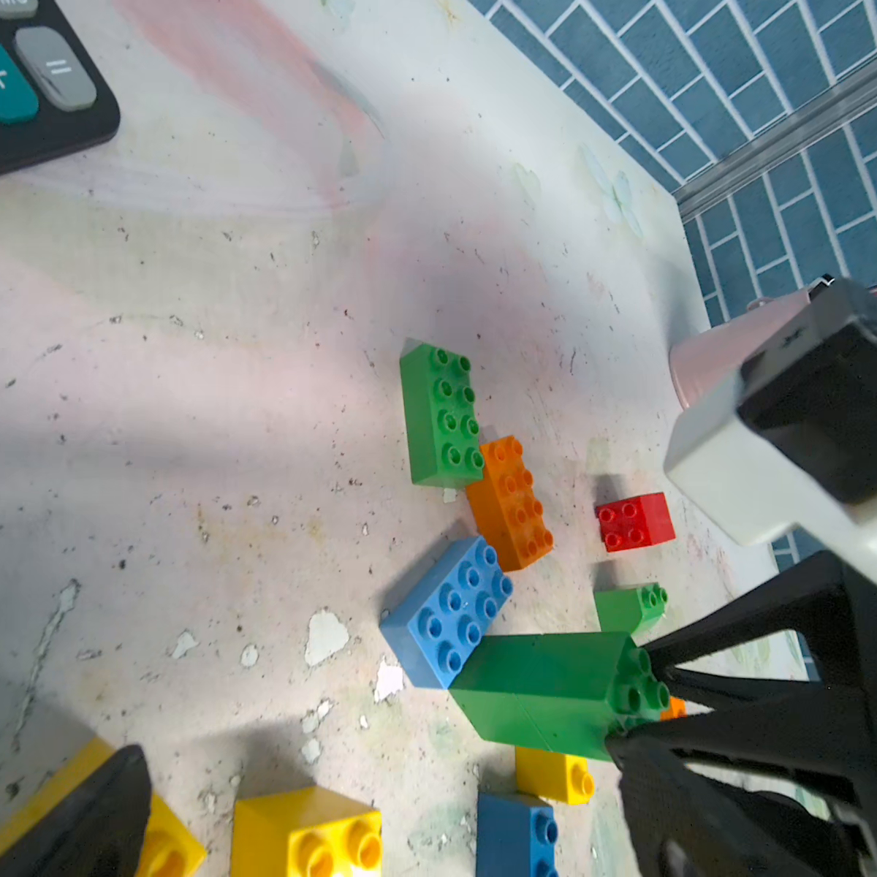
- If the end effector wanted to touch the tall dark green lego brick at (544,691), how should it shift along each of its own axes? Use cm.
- 6.0 cm to the right; 6.5 cm down; 6.8 cm forward
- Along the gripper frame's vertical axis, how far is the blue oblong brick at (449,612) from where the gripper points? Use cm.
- 5.4 cm down
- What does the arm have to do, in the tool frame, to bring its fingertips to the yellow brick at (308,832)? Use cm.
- 2.1 cm to the left; 5.4 cm down; 1.6 cm forward
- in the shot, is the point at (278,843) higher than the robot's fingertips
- no
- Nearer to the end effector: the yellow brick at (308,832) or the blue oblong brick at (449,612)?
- the yellow brick
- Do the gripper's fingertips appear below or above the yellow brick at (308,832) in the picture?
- above
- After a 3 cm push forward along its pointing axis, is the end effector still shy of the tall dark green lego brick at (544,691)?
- yes
